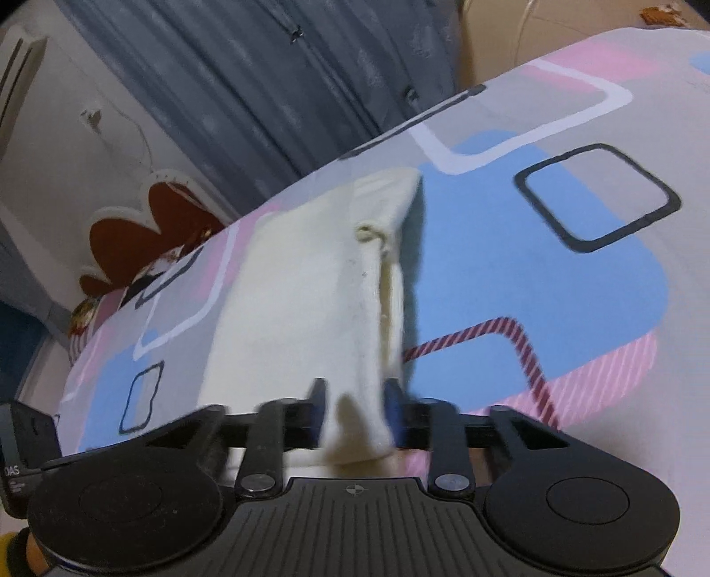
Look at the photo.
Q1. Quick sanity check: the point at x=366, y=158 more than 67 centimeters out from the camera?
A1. No

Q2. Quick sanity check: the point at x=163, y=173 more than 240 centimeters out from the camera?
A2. No

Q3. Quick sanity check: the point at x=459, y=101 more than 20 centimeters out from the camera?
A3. Yes

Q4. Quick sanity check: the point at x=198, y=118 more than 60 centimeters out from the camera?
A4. Yes

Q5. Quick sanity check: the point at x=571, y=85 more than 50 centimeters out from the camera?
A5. No

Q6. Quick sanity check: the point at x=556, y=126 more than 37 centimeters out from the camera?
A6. No

